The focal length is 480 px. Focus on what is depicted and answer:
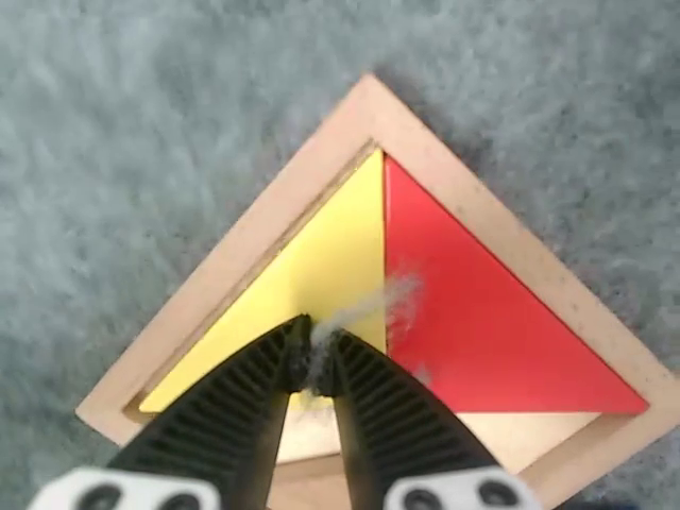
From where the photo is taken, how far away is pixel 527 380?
131 mm

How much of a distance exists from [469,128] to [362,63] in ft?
0.097

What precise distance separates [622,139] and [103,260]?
0.447 ft

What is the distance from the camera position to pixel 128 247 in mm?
128

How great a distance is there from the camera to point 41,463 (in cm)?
15.5

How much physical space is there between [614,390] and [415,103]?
0.093m

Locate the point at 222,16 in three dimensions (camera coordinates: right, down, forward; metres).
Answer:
(-0.029, -0.054, 0.108)

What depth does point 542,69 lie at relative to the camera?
111 millimetres

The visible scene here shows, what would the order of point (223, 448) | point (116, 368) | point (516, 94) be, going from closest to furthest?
1. point (223, 448)
2. point (516, 94)
3. point (116, 368)

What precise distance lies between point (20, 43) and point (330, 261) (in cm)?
9.0

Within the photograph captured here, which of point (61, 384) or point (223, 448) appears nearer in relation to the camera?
point (223, 448)

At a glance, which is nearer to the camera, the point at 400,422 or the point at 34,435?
the point at 400,422

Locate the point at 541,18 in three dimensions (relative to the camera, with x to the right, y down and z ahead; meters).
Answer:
(0.042, -0.052, 0.106)

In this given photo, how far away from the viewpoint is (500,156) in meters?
0.118

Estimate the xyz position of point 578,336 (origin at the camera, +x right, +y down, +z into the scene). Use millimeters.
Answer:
(60, 21, 126)

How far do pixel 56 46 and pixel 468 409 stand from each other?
139 millimetres

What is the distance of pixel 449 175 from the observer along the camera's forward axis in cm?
11.5

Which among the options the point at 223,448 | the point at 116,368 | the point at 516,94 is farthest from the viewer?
the point at 116,368

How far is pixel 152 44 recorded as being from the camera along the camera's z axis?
0.111 m

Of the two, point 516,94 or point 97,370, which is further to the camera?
point 97,370

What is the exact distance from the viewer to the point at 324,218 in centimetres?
12.1

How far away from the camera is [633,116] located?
0.114 meters

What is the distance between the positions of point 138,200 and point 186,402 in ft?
0.186
